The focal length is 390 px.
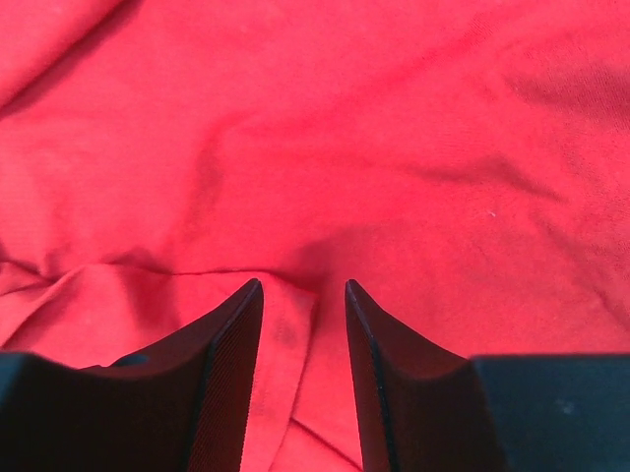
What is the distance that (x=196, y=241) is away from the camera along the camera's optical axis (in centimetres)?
17.3

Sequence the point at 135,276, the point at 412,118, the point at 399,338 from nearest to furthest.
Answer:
the point at 399,338 < the point at 412,118 < the point at 135,276

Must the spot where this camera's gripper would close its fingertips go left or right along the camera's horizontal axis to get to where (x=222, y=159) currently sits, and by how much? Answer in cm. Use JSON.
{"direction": "left", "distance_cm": 3.3}

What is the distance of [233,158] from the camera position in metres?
0.16

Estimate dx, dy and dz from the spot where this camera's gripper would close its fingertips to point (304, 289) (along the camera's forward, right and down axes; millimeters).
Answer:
(23, 1, 3)

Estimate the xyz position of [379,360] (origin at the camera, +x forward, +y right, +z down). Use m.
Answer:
(0.074, 0.012, 0.023)

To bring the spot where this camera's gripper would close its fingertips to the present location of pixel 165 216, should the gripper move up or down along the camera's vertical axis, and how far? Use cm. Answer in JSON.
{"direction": "up", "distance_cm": 3.0}

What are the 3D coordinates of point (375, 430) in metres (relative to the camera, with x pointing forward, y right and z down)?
(0.071, 0.011, 0.035)

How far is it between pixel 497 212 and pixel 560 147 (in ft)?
0.10

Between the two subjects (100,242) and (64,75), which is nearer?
(64,75)

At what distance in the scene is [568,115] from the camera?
0.444 feet

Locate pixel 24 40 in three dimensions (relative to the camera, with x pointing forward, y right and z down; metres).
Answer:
(0.151, -0.116, -0.079)

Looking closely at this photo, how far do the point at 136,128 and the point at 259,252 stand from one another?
75 mm

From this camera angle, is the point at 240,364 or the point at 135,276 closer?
the point at 240,364

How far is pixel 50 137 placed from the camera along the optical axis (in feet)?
0.56

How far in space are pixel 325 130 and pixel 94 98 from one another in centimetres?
10.0

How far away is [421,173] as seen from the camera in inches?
5.90

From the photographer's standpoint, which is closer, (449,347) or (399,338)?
(399,338)

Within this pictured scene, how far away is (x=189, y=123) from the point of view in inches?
6.27

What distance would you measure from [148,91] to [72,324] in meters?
0.11

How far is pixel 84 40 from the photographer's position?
155 mm

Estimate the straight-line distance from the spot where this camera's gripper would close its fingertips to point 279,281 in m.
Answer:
0.02

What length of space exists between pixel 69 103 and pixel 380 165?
0.448 ft

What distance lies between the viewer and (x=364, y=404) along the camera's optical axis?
8.7 centimetres

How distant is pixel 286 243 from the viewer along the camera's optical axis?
16.7 cm

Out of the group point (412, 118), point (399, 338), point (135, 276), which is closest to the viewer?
point (399, 338)
